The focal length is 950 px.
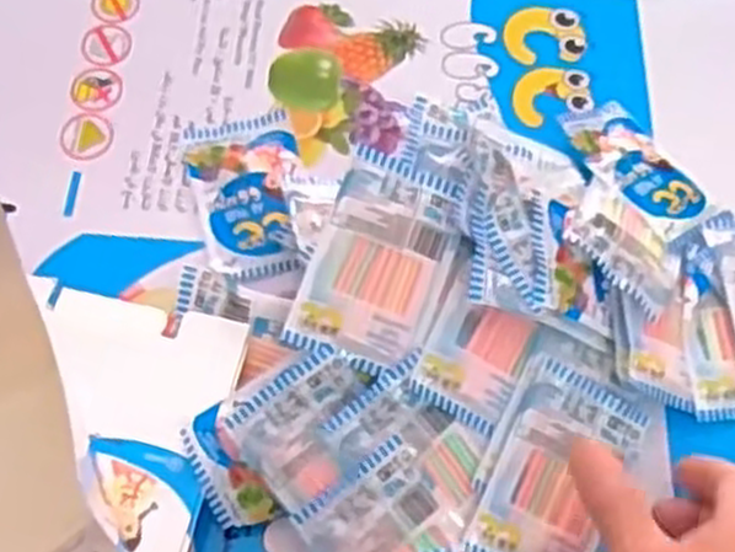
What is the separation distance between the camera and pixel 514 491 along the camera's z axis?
456mm

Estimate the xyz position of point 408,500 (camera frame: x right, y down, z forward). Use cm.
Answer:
(1.9, 10.7, 45.0)

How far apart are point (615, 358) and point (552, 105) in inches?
7.22

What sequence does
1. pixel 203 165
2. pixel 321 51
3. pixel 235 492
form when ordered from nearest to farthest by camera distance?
pixel 235 492 → pixel 203 165 → pixel 321 51

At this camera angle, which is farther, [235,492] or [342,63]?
[342,63]

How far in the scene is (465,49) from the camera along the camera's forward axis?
0.608 metres

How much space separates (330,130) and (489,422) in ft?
0.690

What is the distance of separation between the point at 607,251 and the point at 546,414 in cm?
9.1

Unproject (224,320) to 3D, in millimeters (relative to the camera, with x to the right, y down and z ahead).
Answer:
(-73, 23, 481)

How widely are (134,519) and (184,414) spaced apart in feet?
0.181

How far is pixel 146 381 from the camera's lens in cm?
46.7

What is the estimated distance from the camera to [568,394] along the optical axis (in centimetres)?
47.4

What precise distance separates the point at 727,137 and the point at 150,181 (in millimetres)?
348

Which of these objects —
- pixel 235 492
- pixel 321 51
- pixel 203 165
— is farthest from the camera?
pixel 321 51

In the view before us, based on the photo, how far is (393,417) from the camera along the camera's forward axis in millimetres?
455

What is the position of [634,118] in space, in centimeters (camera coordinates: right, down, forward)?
(16.2, -9.5, 58.9)

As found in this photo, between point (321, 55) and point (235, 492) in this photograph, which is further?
point (321, 55)

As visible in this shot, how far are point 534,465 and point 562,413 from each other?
3.0cm

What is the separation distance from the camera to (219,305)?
48.4 cm

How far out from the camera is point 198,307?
1.592ft

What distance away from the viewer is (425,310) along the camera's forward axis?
0.464 meters

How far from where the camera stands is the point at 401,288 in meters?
0.461
